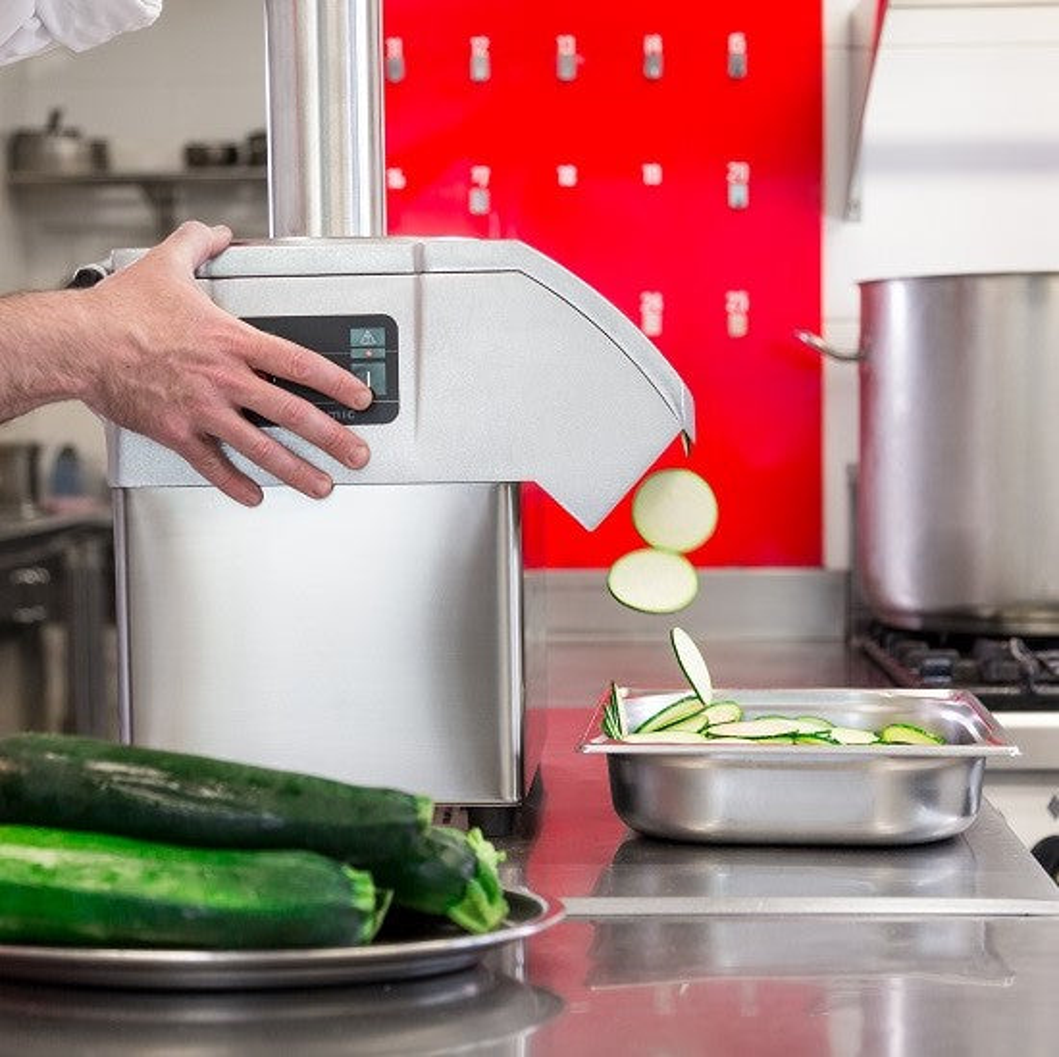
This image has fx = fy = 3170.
Would the stainless steel machine body seen at 393,534 make it through a 0.18 m-wide passage?
No

Judging by the image, how wide do you think the zucchini slice seen at 674,511 is? Use a full sentence.
Measured across, the zucchini slice seen at 674,511 comes to 0.06 m.

Could you estimate how far the zucchini slice seen at 674,511 is from the camera? Use a full sentence.
The estimated depth of the zucchini slice seen at 674,511 from the camera is 2.36 m.

How far does the stainless steel machine body seen at 393,534 lie from the point of view of this shot? Use a full sentence.
By my estimate, the stainless steel machine body seen at 393,534 is 2.31 m from the camera.

